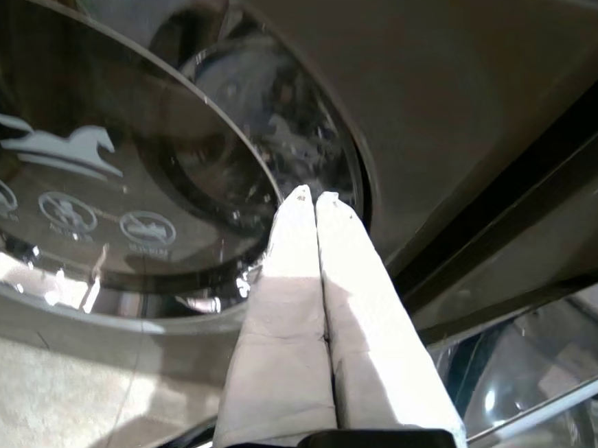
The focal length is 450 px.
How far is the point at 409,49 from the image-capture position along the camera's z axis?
0.256m

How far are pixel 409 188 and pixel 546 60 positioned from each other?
0.438ft

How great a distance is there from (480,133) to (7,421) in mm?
926

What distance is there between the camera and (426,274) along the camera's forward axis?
48.2cm

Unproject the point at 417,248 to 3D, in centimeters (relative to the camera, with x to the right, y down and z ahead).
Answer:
(11.6, 2.5, 45.7)

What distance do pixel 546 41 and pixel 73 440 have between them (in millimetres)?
932

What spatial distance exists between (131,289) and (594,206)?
50.3cm

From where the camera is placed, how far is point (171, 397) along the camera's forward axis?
885 mm

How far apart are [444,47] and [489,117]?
0.073 m

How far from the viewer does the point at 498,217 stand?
1.300 ft

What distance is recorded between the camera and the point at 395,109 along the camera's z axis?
0.298m

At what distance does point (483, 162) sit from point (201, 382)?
73.7 centimetres

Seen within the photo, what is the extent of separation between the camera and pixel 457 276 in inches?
18.07

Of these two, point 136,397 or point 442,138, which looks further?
point 136,397

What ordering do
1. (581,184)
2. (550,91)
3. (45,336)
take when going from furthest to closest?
1. (45,336)
2. (581,184)
3. (550,91)

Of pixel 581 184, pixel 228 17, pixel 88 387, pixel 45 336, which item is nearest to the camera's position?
pixel 228 17

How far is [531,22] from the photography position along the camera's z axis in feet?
0.798

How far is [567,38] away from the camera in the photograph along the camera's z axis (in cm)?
25.5

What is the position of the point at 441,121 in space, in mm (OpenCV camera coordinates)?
(93, -68, 308)

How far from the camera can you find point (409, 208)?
1.299ft

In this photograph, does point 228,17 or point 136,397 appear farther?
point 136,397

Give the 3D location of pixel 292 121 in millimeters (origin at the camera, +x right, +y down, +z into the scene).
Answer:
(-6, -72, 317)
